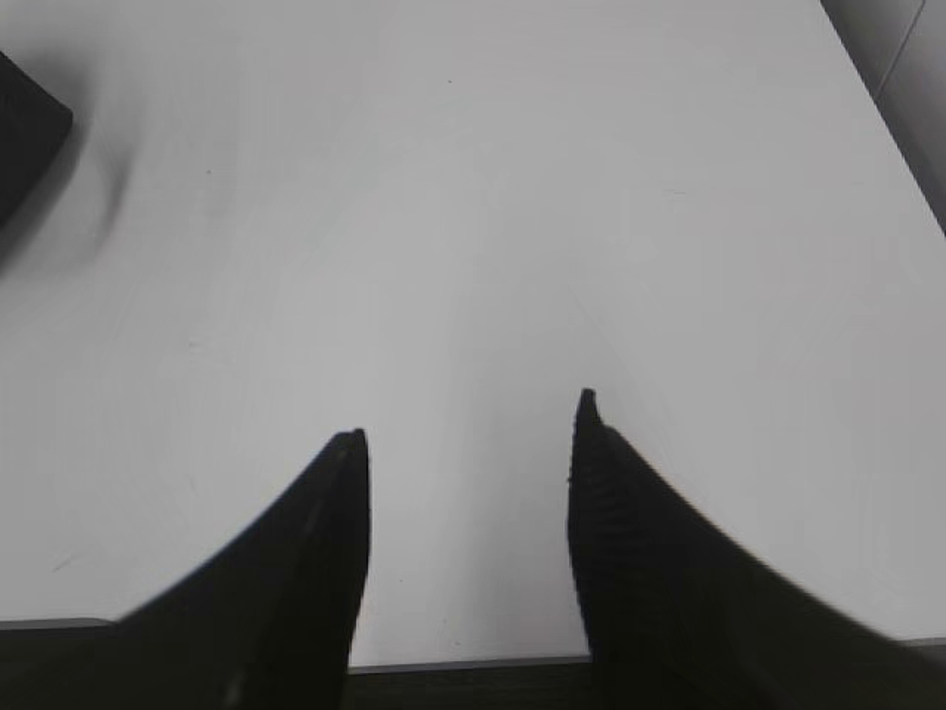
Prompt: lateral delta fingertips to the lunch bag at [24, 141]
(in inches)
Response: 10.4 inches left

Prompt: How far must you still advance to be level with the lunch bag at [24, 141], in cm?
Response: 35.9 centimetres

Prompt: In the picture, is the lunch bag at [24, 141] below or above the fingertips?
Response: above

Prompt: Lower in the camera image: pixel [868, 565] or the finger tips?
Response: pixel [868, 565]

